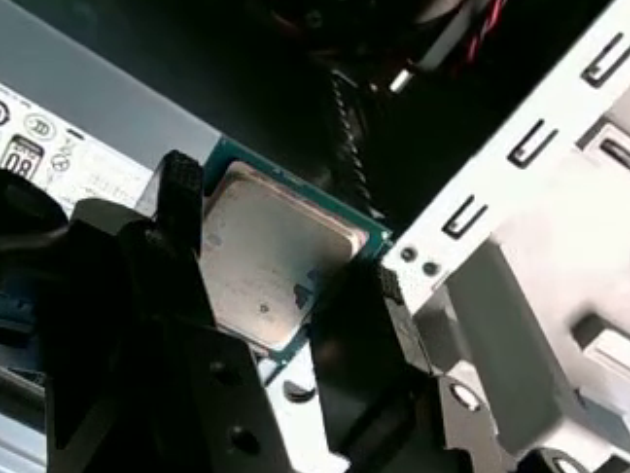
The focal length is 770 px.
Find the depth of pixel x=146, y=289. 10 cm.
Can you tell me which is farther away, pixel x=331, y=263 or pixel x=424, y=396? Pixel x=331, y=263.
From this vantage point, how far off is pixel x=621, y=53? 17 cm.
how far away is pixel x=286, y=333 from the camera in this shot 16 cm.
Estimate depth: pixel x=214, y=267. 15 cm.
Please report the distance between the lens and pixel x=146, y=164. 19 cm.
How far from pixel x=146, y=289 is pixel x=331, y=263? 6 cm.
